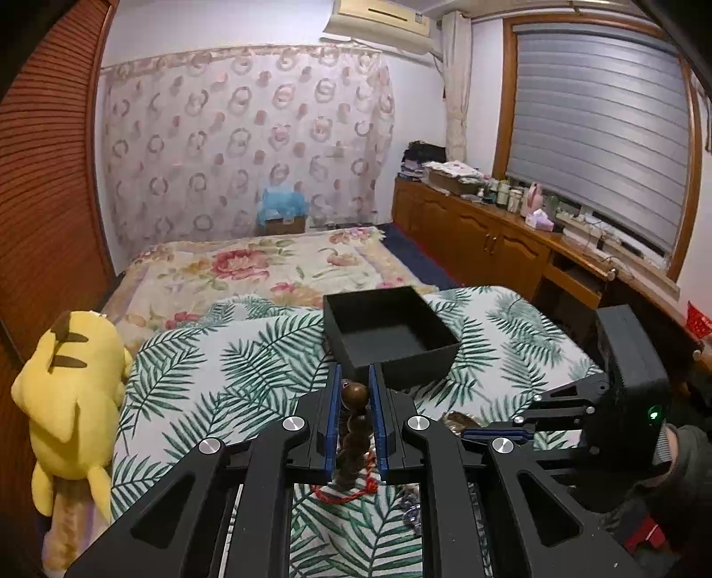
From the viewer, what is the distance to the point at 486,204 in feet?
5.26

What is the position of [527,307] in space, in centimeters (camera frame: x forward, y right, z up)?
(46.8, 33.9, -1.1)

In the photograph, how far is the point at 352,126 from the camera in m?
1.83

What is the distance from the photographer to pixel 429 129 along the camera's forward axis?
203.5 centimetres

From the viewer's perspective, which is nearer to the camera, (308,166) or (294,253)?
(294,253)

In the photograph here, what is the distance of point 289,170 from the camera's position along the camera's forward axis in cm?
188.3

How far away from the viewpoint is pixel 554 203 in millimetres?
1294

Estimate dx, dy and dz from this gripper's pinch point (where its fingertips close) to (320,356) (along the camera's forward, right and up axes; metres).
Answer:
(0.202, -0.044, -0.032)

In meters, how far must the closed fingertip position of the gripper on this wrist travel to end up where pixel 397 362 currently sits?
0.14

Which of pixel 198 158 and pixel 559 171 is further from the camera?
pixel 198 158

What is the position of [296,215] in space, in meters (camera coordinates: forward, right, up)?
(1.943, -0.445, 0.648)

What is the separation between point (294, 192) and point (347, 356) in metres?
2.00

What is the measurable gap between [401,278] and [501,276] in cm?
72.8

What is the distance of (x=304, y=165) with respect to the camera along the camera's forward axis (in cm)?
190.2

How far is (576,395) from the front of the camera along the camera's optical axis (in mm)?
166

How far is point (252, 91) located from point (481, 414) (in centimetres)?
218.9

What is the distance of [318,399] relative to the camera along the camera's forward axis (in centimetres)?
9.6

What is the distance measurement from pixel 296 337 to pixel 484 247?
58.46 inches

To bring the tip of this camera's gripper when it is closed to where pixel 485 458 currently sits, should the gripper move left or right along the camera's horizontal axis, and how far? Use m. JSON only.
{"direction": "right", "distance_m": 0.038}

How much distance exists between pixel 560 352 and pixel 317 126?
6.876ft

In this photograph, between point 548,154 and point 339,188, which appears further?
point 339,188

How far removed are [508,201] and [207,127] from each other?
7.139 feet

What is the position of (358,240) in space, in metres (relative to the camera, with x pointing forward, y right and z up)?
(1.435, 0.012, 0.332)

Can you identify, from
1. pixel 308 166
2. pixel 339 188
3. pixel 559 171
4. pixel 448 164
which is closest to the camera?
pixel 559 171

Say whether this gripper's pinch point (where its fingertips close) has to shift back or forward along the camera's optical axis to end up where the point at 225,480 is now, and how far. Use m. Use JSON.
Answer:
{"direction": "back", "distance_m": 0.072}

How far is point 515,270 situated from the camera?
4.351ft

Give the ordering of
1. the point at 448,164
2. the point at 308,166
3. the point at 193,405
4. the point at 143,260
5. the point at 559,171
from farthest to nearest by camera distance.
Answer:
the point at 308,166 > the point at 448,164 > the point at 559,171 > the point at 143,260 > the point at 193,405
